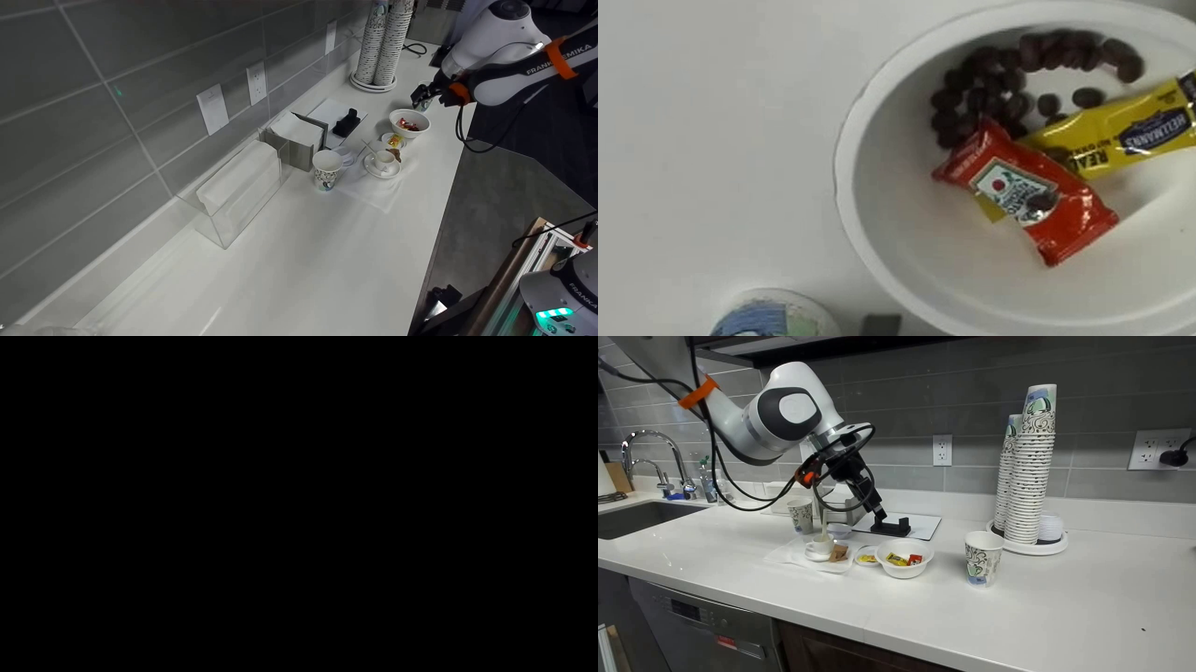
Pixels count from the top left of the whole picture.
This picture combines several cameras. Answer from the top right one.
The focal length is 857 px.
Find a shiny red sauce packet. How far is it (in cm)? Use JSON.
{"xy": [1036, 191], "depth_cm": 32.1}
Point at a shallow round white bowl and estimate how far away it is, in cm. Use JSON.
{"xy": [1194, 255], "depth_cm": 32.1}
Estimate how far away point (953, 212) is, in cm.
33.9
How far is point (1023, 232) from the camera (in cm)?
35.2
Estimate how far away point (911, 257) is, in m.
0.322
